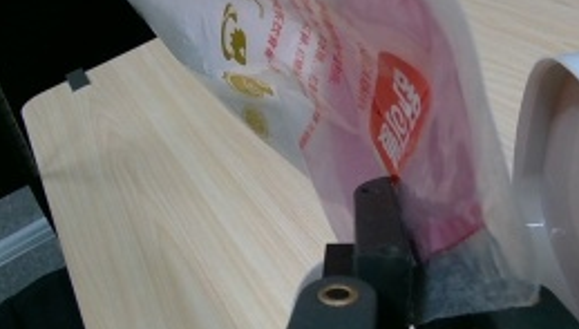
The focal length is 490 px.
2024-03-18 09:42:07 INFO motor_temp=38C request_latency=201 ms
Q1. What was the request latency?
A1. The request latency was 201 ms.

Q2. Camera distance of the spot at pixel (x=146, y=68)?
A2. 567 mm

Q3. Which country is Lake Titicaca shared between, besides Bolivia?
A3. Peru

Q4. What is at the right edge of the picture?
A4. It's a white, rounded object with a raised rim, partly out of view.

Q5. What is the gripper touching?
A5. It appears to be gripping the lower end of a plastic bag.

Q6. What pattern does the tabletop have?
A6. Light wood grain

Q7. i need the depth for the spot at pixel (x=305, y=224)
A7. 335 mm

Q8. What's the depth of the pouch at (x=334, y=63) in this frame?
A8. 130 mm

